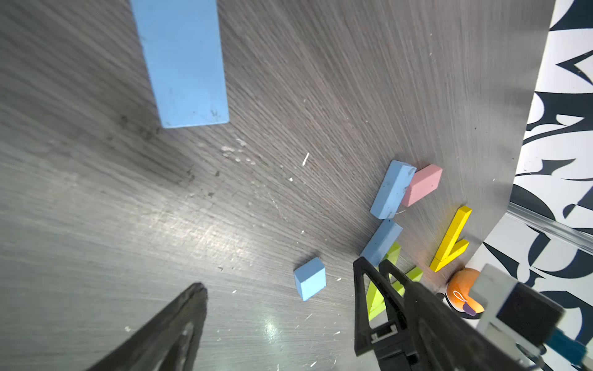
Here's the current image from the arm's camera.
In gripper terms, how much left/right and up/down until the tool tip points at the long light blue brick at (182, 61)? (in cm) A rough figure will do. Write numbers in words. five centimetres left, nine centimetres up
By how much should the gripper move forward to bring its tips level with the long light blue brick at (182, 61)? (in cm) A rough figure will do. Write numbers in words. three centimetres
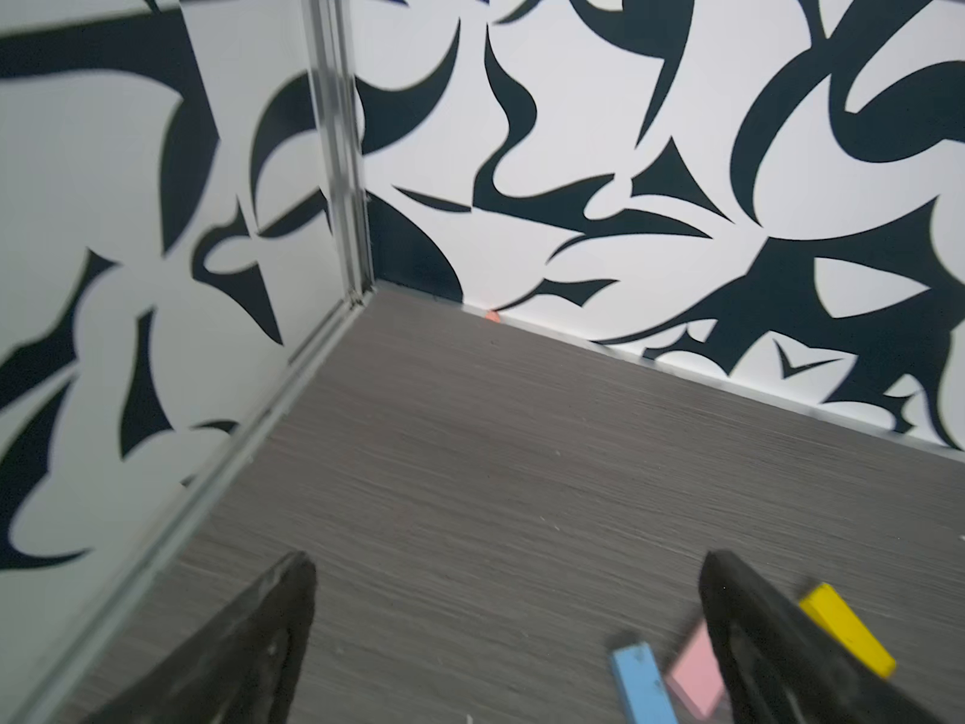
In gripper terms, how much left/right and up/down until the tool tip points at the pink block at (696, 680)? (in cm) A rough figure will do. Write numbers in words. fourteen centimetres right, twenty-four centimetres down
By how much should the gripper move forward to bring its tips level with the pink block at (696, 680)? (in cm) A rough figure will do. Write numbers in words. ten centimetres
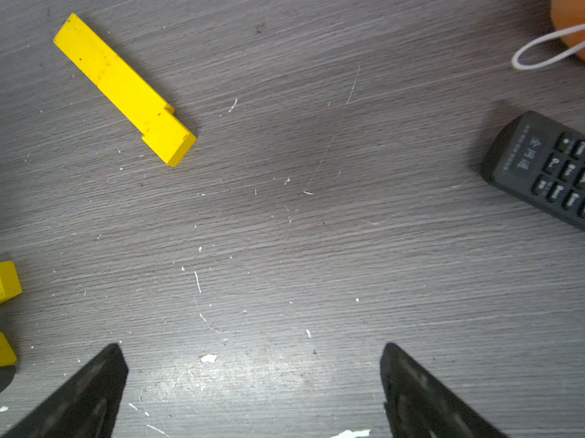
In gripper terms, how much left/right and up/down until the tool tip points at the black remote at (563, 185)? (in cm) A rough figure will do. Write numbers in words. seventeen centimetres right, three centimetres up
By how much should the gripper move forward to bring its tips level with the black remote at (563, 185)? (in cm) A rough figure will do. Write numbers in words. eight centimetres
